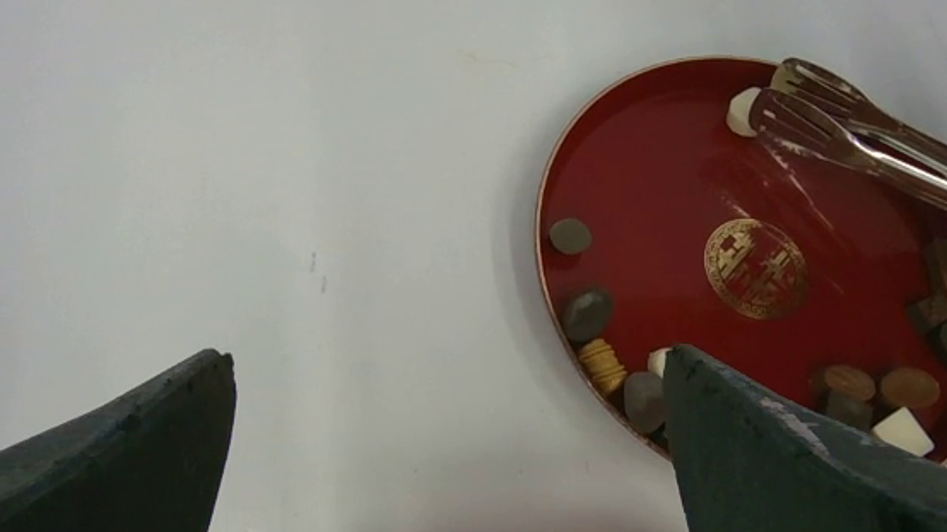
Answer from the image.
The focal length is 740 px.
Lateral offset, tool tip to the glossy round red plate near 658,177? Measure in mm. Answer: Right by 139 millimetres.
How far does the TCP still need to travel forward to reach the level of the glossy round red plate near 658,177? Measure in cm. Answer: 27.8 centimetres.
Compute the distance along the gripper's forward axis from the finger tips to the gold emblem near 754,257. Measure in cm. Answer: 22.7 centimetres.
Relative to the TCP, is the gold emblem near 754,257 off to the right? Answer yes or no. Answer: Yes.
